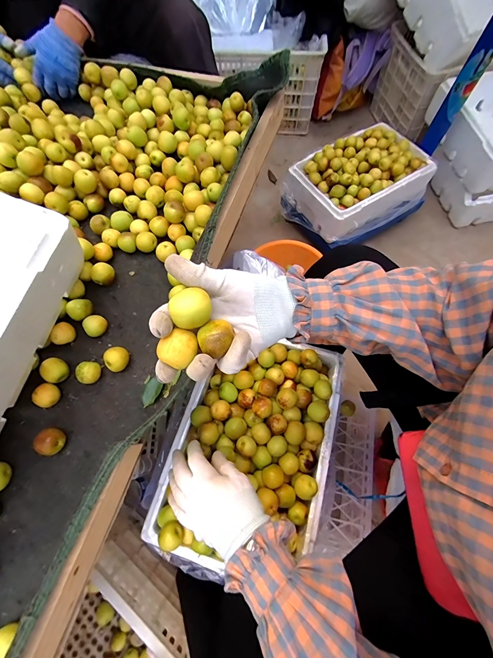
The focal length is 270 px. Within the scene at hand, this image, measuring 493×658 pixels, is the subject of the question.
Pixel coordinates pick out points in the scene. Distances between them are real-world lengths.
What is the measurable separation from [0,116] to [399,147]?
0.991 meters

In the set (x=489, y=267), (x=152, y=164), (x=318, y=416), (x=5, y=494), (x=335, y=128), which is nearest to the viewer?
(x=489, y=267)

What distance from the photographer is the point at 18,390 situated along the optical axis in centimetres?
34.7

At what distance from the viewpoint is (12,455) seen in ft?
1.174

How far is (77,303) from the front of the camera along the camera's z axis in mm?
411

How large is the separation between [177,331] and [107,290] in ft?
0.937

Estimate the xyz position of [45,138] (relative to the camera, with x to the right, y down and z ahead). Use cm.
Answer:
(-36.5, -34.6, 49.4)

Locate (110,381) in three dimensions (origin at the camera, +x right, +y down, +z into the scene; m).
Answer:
(-0.197, 0.076, 0.395)

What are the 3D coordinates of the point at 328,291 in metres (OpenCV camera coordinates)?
(0.086, -0.039, 0.286)

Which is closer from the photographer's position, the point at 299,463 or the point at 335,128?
the point at 299,463

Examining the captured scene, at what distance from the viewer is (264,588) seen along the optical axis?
0.825 feet

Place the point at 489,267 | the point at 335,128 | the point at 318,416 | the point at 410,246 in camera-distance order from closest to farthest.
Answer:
1. the point at 489,267
2. the point at 318,416
3. the point at 410,246
4. the point at 335,128

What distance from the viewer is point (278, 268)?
849 millimetres

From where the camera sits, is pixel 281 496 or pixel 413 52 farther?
pixel 413 52

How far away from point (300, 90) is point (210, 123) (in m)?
0.789

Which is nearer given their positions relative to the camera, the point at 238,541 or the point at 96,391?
the point at 238,541

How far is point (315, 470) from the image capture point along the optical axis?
45.5 cm

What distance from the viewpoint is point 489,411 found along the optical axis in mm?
224

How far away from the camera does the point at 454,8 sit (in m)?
0.835

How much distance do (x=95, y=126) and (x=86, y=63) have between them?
0.221 meters

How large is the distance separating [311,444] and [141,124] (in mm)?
689

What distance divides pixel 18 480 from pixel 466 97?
1303mm

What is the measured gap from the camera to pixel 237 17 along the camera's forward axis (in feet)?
3.701
